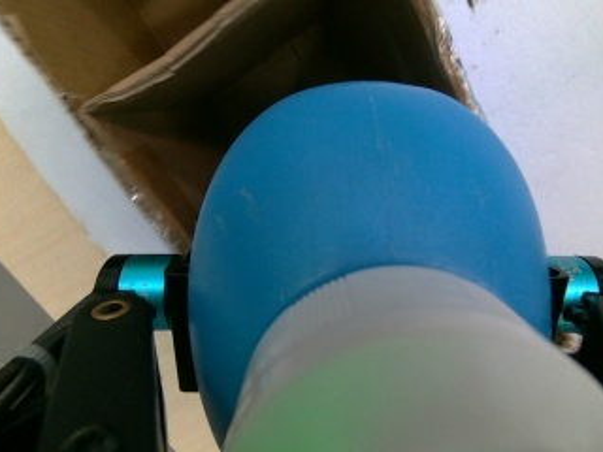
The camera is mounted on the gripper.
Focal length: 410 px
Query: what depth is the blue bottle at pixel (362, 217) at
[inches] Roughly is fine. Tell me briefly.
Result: 3 inches.
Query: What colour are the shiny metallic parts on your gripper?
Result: Turquoise blue
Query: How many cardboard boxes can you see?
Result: One
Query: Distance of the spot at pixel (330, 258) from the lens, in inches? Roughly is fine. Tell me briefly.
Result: Roughly 3 inches.
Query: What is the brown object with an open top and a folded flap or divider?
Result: It is a cardboard box.
